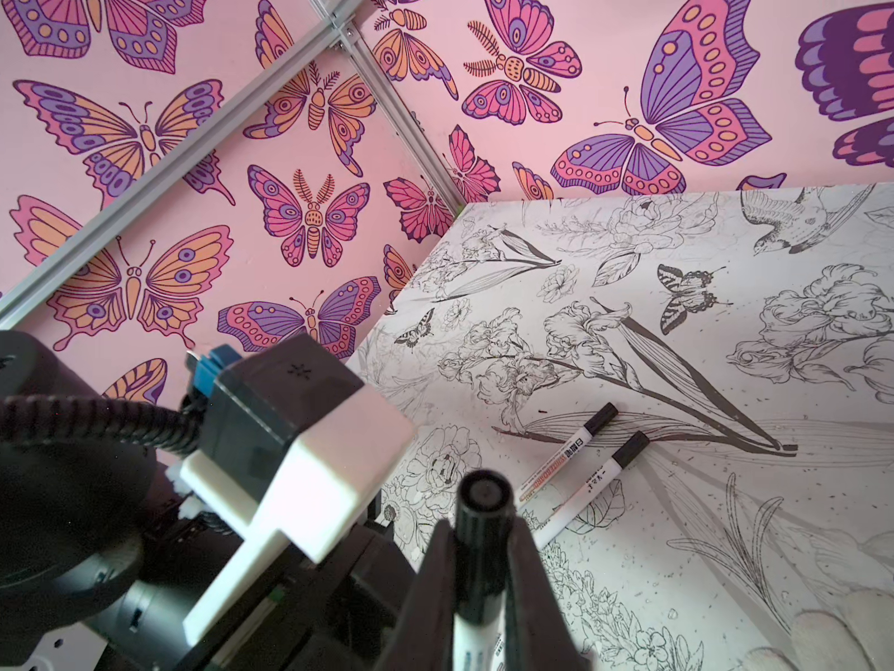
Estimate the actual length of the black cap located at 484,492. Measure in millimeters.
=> 35 millimeters
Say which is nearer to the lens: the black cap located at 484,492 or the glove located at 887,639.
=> The black cap
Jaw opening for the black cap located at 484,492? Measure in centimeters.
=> 1.1 centimeters
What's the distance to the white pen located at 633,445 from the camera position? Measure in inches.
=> 13.1 inches
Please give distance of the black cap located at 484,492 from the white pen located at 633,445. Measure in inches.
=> 11.6 inches
